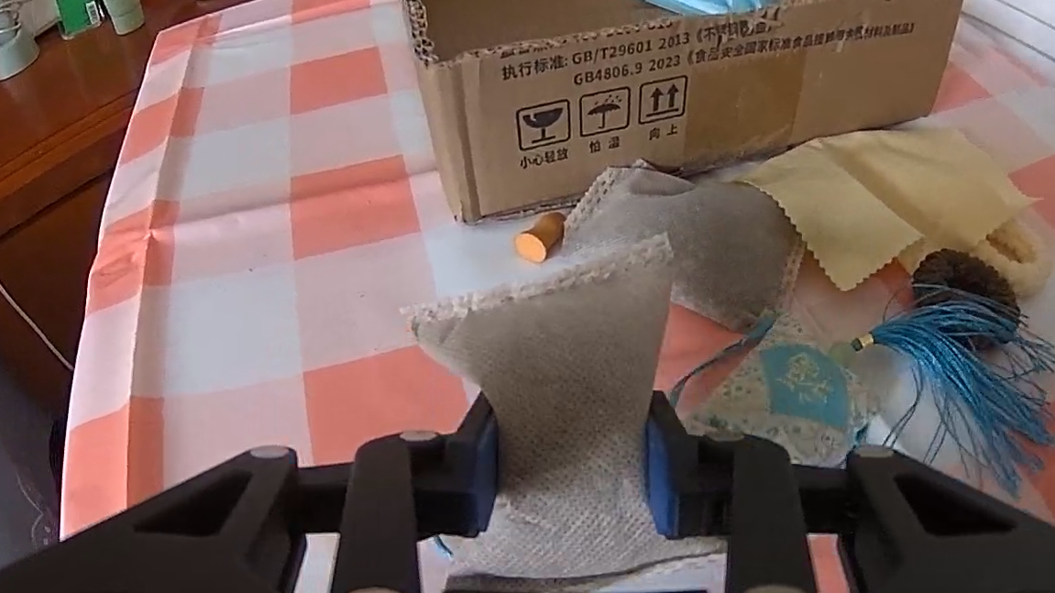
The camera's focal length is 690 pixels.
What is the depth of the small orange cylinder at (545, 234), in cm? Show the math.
Real size ≈ 2.3 cm
Opposite edges: (521, 257), (565, 217)
Size in the image = sqrt((565 - 521)^2 + (257 - 217)^2) = 59 px
Distance = focal length * real size / size in the image = 690 * 2.3 / 59 = 26.9 cm
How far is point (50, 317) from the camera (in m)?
0.461
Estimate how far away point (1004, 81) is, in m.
0.350
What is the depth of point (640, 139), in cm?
26.0
